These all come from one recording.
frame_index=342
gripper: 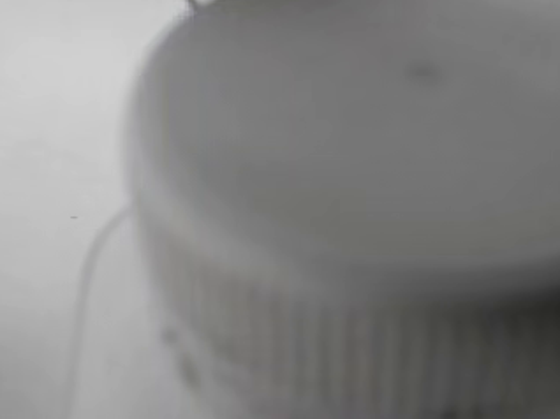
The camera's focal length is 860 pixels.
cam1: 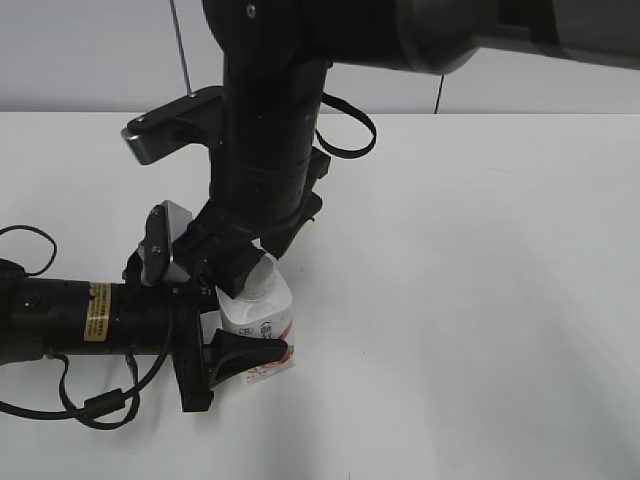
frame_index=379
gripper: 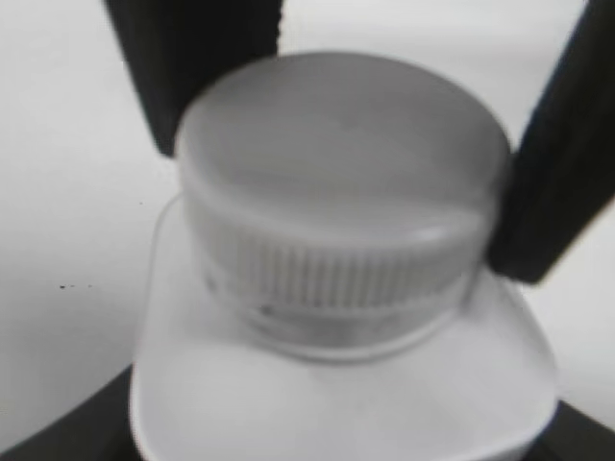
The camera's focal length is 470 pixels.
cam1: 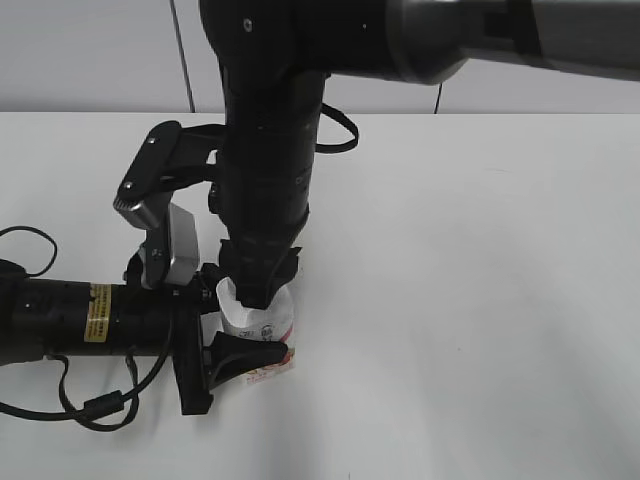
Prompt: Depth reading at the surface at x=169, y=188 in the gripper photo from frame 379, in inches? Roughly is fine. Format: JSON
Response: {"answer_in": 7}

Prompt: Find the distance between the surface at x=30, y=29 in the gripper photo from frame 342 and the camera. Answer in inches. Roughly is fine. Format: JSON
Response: {"answer_in": 9}

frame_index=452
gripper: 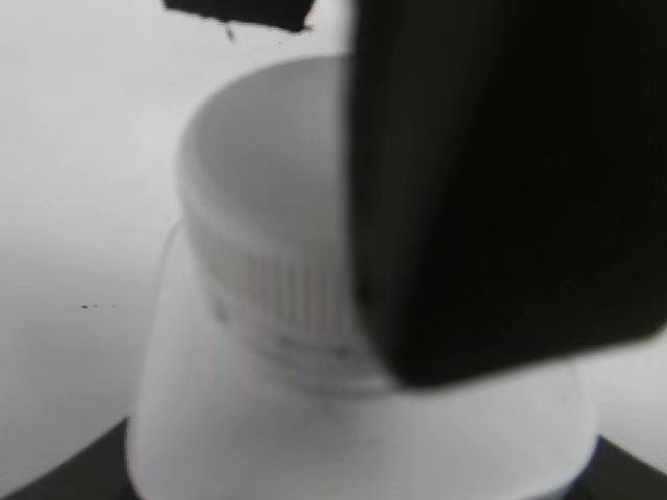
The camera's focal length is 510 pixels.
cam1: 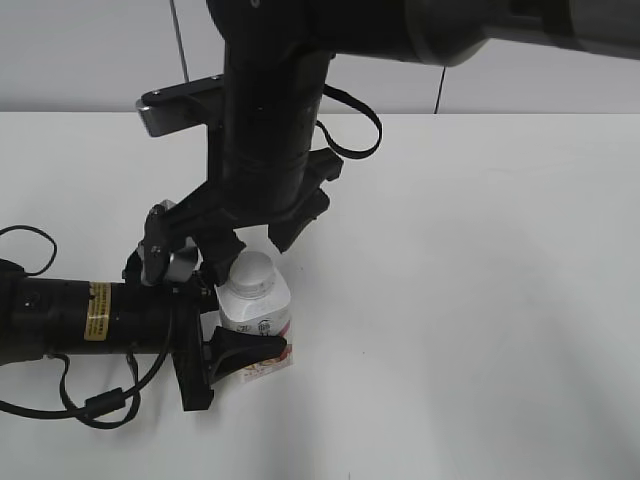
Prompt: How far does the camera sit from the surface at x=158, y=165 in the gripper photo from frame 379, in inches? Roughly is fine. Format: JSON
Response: {"answer_in": 8}

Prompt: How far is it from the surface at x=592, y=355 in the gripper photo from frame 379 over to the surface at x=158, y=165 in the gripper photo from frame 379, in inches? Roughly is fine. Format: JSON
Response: {"answer_in": 7}

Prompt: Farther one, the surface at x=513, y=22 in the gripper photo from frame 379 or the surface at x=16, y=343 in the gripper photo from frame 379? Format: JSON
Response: {"answer": "surface at x=513, y=22 in the gripper photo from frame 379"}

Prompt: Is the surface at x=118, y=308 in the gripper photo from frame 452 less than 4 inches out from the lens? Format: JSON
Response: {"answer": false}

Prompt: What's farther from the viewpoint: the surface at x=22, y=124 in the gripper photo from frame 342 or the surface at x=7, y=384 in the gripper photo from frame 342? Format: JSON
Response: {"answer": "surface at x=22, y=124 in the gripper photo from frame 342"}

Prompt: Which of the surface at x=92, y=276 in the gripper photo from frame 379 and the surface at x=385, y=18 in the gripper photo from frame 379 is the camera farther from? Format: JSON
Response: {"answer": "surface at x=385, y=18 in the gripper photo from frame 379"}

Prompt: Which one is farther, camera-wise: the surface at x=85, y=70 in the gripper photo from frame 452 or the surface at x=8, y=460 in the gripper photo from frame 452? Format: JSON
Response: {"answer": "surface at x=85, y=70 in the gripper photo from frame 452"}

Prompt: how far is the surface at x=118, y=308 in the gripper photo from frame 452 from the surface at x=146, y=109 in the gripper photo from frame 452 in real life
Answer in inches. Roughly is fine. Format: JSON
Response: {"answer_in": 4}

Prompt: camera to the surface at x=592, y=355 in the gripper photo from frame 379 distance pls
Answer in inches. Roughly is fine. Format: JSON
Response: {"answer_in": 7}

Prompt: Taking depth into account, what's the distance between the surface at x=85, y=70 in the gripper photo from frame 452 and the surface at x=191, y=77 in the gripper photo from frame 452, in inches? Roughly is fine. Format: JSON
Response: {"answer_in": 2}

